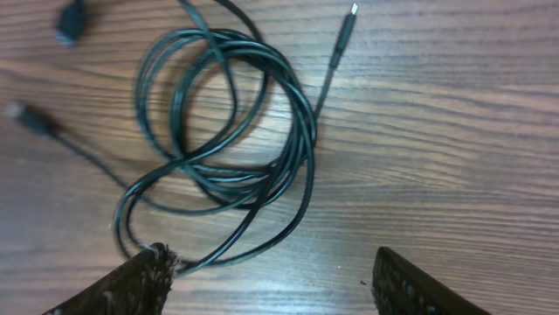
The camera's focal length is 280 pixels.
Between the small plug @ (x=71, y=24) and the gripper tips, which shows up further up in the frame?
The small plug @ (x=71, y=24).
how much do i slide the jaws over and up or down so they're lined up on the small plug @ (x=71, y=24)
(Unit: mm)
Left by 152 millimetres, up by 73 millimetres.
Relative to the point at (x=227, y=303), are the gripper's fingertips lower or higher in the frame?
Higher.
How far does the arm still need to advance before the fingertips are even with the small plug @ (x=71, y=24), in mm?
Approximately 154 millimetres.
